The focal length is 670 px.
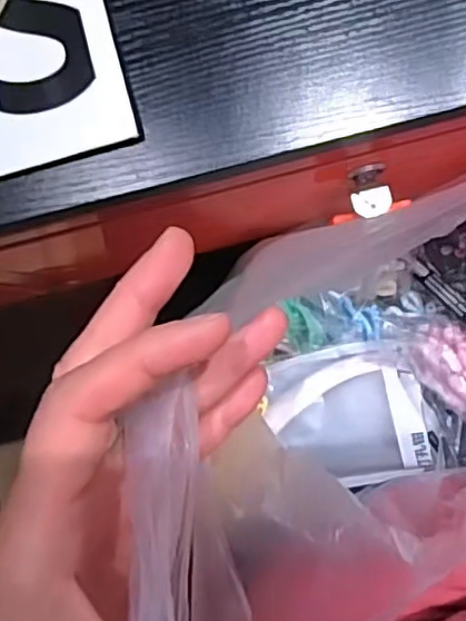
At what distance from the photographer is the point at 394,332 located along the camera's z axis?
1.504ft

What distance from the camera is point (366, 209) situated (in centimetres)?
32.9

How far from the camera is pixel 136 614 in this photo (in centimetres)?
18.4

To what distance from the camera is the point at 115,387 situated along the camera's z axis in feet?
0.650

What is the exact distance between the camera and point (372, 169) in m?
0.325

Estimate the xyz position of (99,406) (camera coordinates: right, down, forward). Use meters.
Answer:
(-0.035, 0.026, 0.198)

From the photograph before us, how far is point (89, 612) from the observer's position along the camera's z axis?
0.639ft

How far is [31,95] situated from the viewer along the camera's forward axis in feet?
0.930

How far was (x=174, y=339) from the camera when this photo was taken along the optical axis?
0.196 metres

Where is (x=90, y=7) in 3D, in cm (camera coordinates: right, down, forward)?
(-5.6, -12.4, 27.7)

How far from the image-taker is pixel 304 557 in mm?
259

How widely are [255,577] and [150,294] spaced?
108 mm

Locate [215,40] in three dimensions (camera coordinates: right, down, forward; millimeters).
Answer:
(-6, -113, 275)
